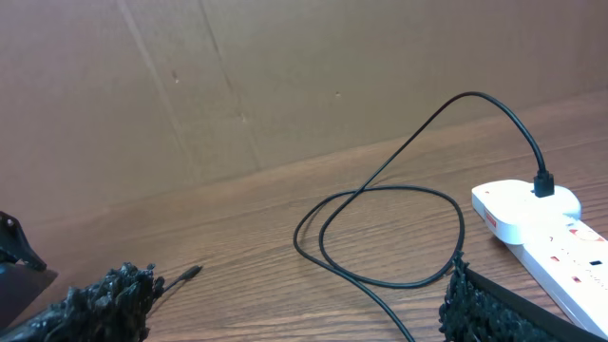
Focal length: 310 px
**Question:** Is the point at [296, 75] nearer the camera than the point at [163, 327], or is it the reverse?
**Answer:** The point at [163, 327].

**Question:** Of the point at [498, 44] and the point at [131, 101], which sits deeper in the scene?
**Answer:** The point at [131, 101].

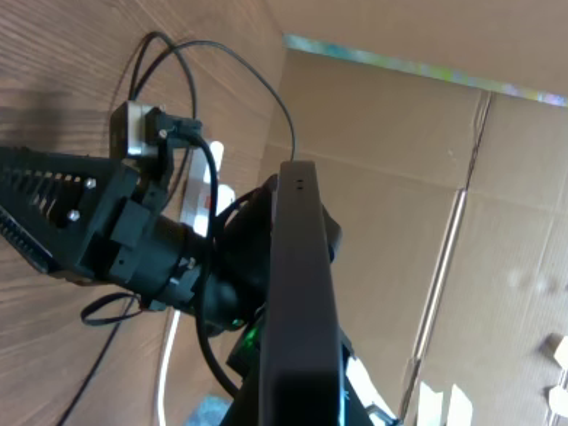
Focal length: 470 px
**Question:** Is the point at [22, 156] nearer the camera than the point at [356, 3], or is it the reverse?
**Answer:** The point at [22, 156].

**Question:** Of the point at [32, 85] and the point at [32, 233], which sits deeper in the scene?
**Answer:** The point at [32, 85].

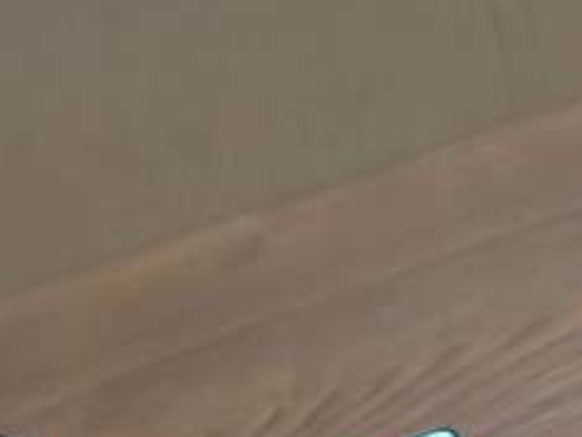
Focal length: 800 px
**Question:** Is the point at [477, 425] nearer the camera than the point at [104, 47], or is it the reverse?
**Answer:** The point at [477, 425].

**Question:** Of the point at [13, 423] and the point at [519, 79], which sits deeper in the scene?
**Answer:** The point at [519, 79].

